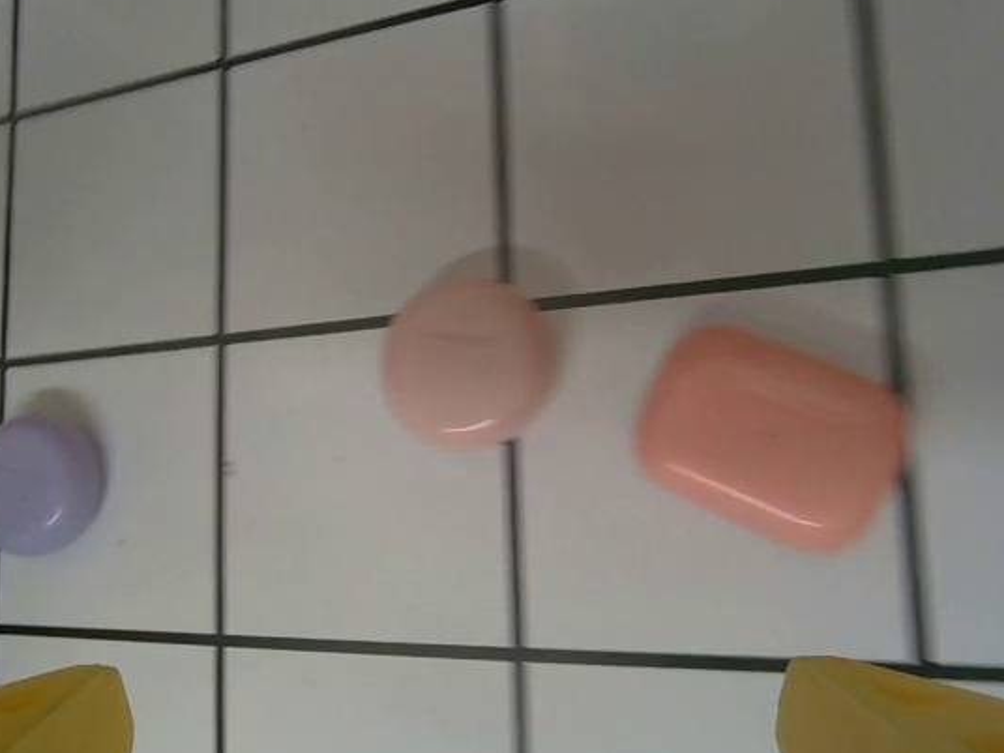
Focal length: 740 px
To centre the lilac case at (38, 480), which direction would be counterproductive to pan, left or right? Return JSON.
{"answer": "right"}
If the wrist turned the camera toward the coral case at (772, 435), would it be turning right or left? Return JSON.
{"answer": "right"}
